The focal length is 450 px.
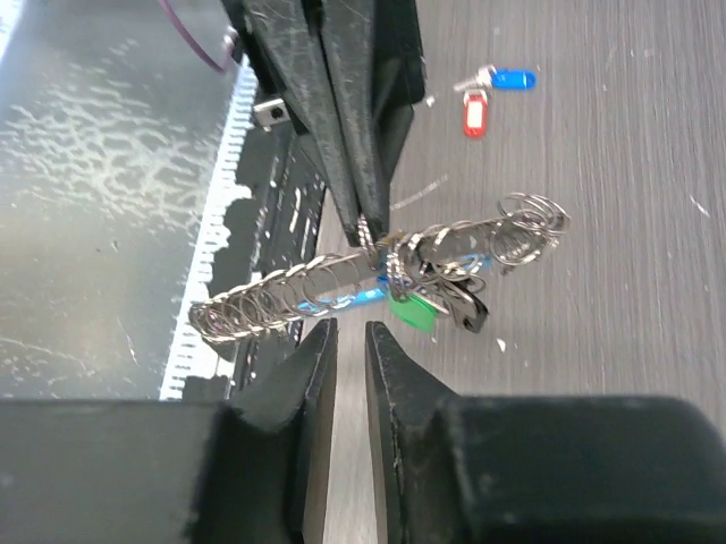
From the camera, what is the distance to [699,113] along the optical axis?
46.0 centimetres

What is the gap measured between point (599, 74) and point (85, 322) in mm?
616

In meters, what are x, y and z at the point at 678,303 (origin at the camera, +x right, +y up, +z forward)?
(0.299, -0.024, 0.410)

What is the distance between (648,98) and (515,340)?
0.305 meters

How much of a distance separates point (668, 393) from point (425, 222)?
0.268 m

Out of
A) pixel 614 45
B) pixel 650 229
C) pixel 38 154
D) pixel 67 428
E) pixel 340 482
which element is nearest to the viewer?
pixel 67 428

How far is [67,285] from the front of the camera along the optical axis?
0.478 metres

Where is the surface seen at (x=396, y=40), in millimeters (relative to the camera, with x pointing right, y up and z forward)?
(15, 93, 173)

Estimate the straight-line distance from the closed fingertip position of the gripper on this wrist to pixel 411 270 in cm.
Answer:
3.2

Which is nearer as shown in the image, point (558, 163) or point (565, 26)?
point (558, 163)

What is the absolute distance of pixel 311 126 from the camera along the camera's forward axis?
147 mm

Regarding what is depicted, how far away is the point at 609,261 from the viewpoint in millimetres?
428

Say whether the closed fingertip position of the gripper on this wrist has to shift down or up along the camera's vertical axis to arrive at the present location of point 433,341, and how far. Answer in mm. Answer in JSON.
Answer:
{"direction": "down", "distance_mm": 44}

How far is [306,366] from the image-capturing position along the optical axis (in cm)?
10.1

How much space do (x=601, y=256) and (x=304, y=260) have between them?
29.3cm

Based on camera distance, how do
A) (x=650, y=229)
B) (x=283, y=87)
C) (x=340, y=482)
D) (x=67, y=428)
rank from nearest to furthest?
(x=67, y=428)
(x=283, y=87)
(x=340, y=482)
(x=650, y=229)

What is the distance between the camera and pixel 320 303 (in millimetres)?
172

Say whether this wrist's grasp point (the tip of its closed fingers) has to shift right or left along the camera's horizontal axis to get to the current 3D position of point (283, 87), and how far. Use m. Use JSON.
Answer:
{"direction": "left", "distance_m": 0.028}

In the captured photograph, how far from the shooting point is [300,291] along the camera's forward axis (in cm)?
17.0

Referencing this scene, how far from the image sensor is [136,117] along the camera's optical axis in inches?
20.94

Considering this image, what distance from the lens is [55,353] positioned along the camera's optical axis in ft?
1.503

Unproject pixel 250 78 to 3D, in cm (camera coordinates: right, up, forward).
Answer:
(-12.8, 23.8, 53.1)

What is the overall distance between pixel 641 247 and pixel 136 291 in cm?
51.2

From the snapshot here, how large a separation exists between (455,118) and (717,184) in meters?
0.267

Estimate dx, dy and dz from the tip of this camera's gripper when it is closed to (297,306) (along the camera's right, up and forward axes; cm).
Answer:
(-2.1, 0.6, 2.4)

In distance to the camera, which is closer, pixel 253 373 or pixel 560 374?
pixel 560 374

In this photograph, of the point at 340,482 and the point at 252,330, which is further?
the point at 340,482
